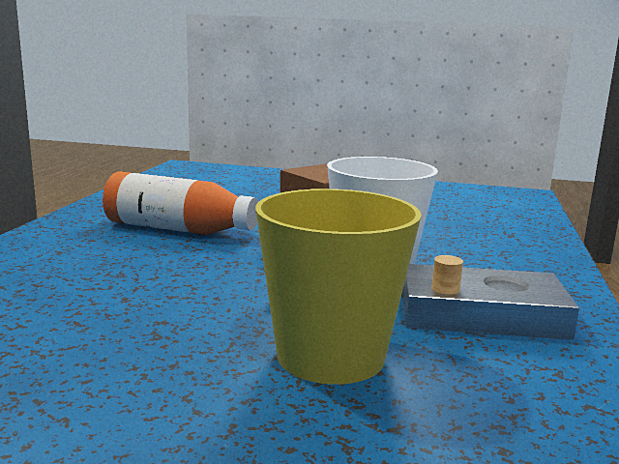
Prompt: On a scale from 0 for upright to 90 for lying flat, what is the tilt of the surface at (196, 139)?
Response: 0 deg

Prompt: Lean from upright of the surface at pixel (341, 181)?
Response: 9 deg

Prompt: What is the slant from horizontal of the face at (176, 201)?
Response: 67 deg

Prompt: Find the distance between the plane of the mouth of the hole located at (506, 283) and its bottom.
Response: 0.004 metres

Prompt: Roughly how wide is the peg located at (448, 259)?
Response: 0.019 metres

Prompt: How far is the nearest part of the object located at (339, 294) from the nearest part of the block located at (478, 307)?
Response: 0.030 metres

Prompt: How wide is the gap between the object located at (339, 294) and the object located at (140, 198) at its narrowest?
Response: 0.174 metres

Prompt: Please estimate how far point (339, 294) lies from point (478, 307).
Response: 0.128 metres

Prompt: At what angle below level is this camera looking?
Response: 18 deg

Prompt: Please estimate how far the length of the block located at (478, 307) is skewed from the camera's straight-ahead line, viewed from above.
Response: 85 deg

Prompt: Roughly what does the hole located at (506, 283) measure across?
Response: 0.030 metres

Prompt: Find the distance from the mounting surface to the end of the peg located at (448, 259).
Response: 0.021 metres

